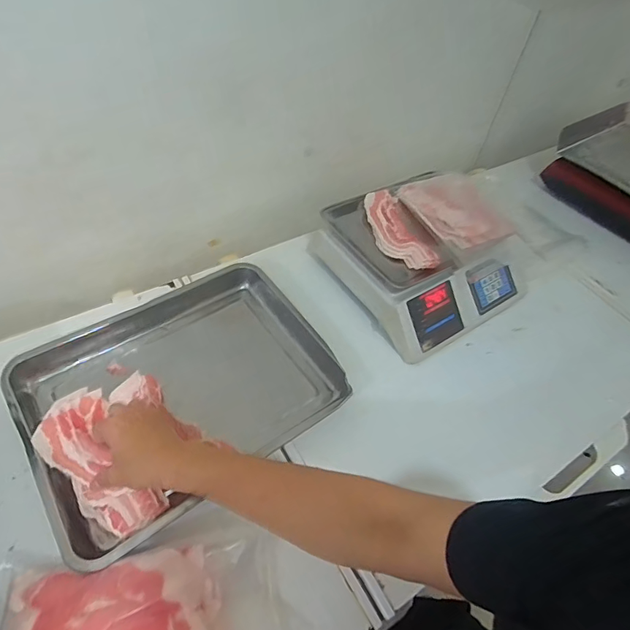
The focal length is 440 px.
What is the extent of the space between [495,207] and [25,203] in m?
1.000

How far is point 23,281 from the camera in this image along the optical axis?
2.554ft

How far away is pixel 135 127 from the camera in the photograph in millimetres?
803

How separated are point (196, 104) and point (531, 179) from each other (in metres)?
0.799

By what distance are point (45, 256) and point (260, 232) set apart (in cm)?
42.2

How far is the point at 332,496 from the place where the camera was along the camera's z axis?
44.2 centimetres

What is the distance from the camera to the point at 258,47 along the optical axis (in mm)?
829

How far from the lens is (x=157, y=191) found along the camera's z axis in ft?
2.836

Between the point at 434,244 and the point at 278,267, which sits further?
the point at 278,267

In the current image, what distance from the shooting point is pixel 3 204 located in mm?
700

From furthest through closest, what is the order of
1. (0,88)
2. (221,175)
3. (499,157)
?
(499,157)
(221,175)
(0,88)

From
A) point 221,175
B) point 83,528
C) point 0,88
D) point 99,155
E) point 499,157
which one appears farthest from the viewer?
point 499,157

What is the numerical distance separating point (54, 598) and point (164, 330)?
16.06 inches

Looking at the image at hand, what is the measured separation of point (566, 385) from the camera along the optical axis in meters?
0.756

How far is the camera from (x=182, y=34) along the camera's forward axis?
77.9 centimetres

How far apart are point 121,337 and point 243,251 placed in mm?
343

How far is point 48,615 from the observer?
457 millimetres

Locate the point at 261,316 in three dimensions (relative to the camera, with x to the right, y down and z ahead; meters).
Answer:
(-0.099, 0.003, 0.803)

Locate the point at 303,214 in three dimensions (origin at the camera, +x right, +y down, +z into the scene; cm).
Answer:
(-2.6, -23.2, 100.8)

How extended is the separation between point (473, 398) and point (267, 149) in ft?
2.133

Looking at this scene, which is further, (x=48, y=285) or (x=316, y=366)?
(x=48, y=285)

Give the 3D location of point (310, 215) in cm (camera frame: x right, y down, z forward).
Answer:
(-0.9, -22.9, 101.2)
